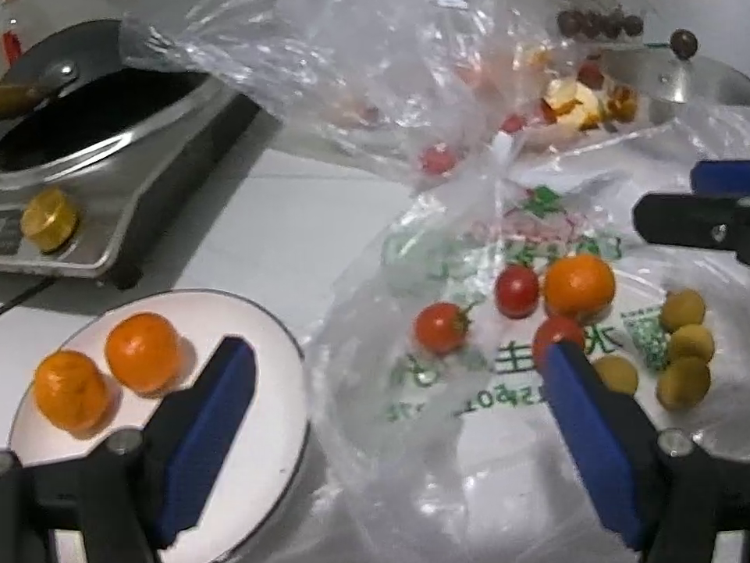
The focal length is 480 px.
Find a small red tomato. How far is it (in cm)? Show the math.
Position in the image: (517, 291)
Edges: (517, 265), (517, 318)
Span in pixels = 318 - 265 = 53 px
Physical span ≈ 3.0 cm
Depth = focal length · physical span / span in pixels = 480 · 3.0 / 53 = 27.2 cm
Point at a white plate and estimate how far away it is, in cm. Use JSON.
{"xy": [261, 464], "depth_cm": 19.4}
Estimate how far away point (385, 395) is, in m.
0.225
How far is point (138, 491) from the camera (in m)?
0.063
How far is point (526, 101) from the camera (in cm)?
39.6
